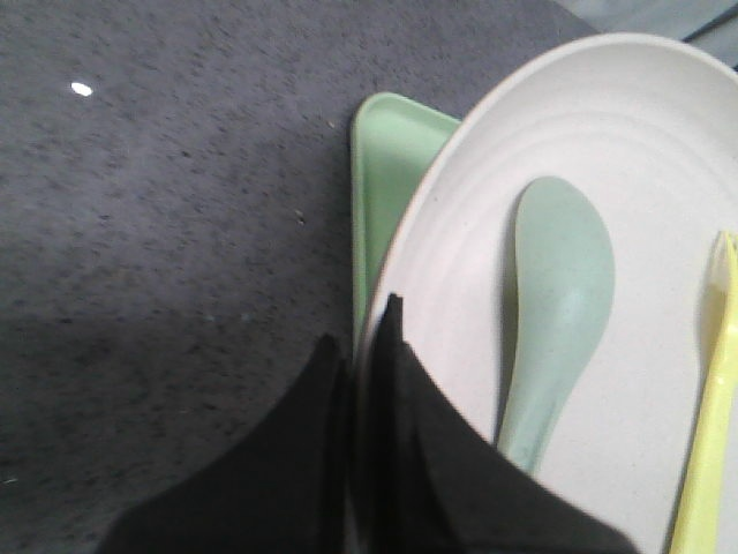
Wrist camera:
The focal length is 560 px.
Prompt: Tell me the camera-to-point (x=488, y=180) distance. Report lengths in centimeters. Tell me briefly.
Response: The camera is 17.3 centimeters from point (x=488, y=180).

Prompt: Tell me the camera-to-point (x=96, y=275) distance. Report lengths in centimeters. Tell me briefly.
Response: The camera is 21.9 centimeters from point (x=96, y=275).

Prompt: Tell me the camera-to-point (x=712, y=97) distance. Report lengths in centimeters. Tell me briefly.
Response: The camera is 19.6 centimeters from point (x=712, y=97).

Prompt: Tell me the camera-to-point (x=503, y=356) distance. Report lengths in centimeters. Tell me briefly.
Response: The camera is 18.0 centimeters from point (x=503, y=356).

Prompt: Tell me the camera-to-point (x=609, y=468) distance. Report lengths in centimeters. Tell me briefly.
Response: The camera is 19.2 centimeters from point (x=609, y=468).

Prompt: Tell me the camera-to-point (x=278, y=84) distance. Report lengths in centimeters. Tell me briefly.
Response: The camera is 30.8 centimeters from point (x=278, y=84).

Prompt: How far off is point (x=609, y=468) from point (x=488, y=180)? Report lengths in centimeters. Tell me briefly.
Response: The distance is about 10.6 centimeters.

